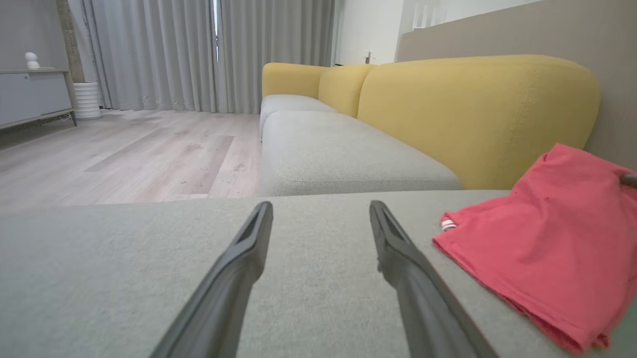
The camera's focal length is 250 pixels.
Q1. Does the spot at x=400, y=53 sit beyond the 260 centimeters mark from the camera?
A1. nope

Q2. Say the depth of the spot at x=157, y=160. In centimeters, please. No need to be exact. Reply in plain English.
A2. Seen from the camera, the spot at x=157, y=160 lies at a depth of 154 centimeters.

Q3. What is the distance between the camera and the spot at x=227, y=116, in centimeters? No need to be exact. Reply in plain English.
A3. Measured from the camera, the spot at x=227, y=116 is 309 centimeters away.

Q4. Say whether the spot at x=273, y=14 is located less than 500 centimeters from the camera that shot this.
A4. yep

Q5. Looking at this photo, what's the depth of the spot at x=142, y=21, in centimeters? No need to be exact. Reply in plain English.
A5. The spot at x=142, y=21 appears at a camera distance of 287 centimeters.

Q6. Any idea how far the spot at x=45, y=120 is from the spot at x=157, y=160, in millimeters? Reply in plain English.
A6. Measured in 3D, the distance from the spot at x=45, y=120 to the spot at x=157, y=160 is 1740 millimeters.

